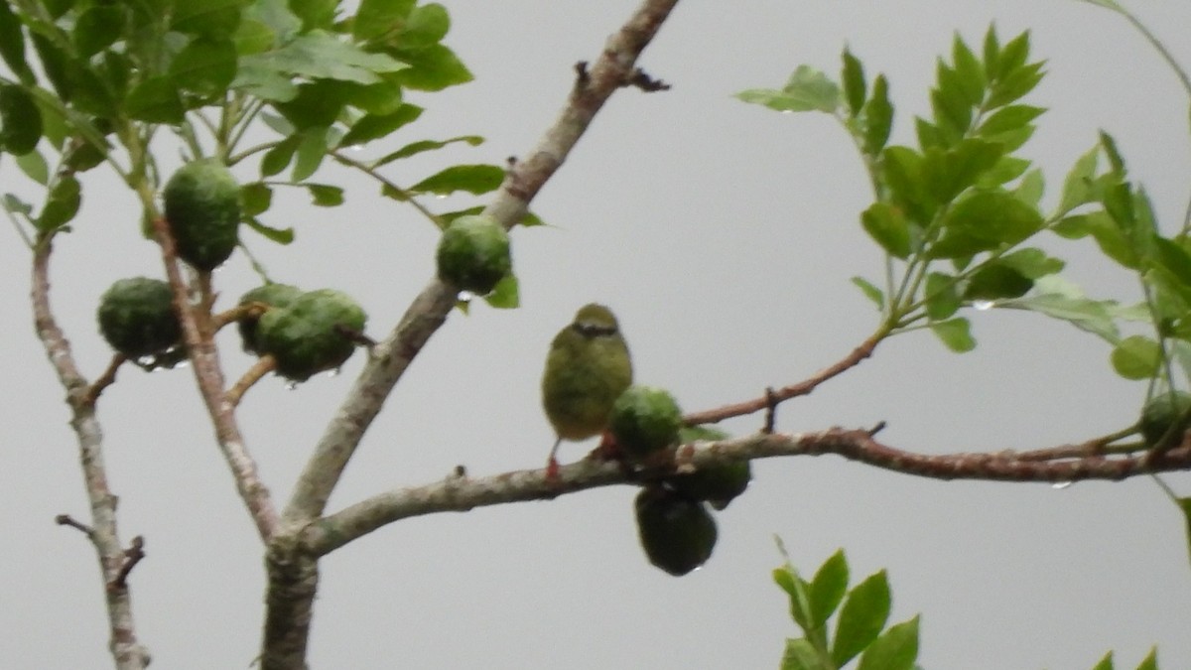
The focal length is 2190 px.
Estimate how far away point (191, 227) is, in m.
1.159
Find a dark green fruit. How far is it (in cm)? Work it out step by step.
Position in the image: (202, 212)
Opposite edges: (200, 160), (206, 270)
Span in the image = sqrt((206 - 200)^2 + (270 - 160)^2) = 110 px
Real span: about 5.8 cm
Distance from the camera = focal length * real span / span in the image = 2190 * 5.8 / 110 = 115.5 cm
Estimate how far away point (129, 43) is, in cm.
117.0
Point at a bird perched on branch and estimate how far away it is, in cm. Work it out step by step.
Position in the image: (584, 377)
Opposite edges: (556, 475), (602, 306)
Span in the image = sqrt((602 - 556)^2 + (475 - 306)^2) = 175 px
Real span: about 9.0 cm
Distance from the camera = focal length * real span / span in the image = 2190 * 9.0 / 175 = 112.6 cm
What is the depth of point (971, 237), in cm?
107.7
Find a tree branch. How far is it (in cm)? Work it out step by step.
Position in the image: (215, 389)
Opposite edges: (159, 217), (266, 539)
Span in the image = sqrt((266 - 159)^2 + (539 - 217)^2) = 339 px
Real span: about 17.8 cm
Distance from the camera = focal length * real span / span in the image = 2190 * 17.8 / 339 = 115.0 cm
